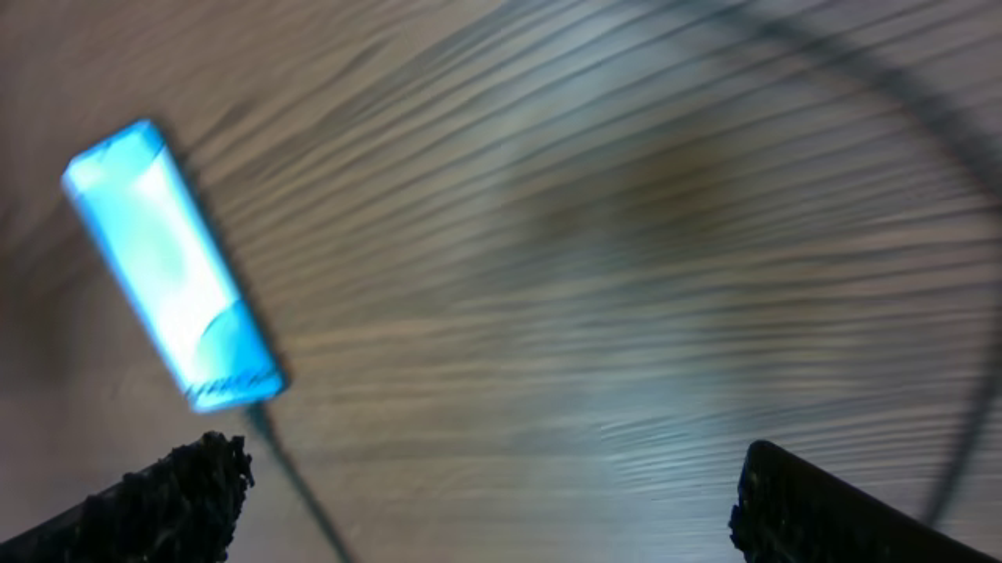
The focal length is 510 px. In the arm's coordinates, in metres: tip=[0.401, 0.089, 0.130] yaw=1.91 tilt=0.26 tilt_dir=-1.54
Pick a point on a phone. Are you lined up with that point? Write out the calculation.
Phone: at (169, 268)
Where the gripper would land: (577, 256)
Error right in the picture ~ -0.217 m
Error up in the picture ~ -0.023 m
Picture right, in the arm's axes = (cos(yaw), sin(yaw)) = (cos(1.91), sin(1.91)) = (-0.333, 0.943)
Picture up, in the arm's axes = (-sin(yaw), cos(yaw)) = (-0.943, -0.333)
Move = error right * picture right + error up * picture up = -0.217 * (-0.333, 0.943) + (-0.023) * (-0.943, -0.333) = (0.094, -0.197) m
Goal = tip + move = (0.401, 0.089) + (0.094, -0.197) = (0.495, -0.108) m
Distance to move = sqrt(0.094**2 + (-0.197)**2) = 0.218 m
Lined up (within 0.02 m)? 0.218 >= 0.02, so no
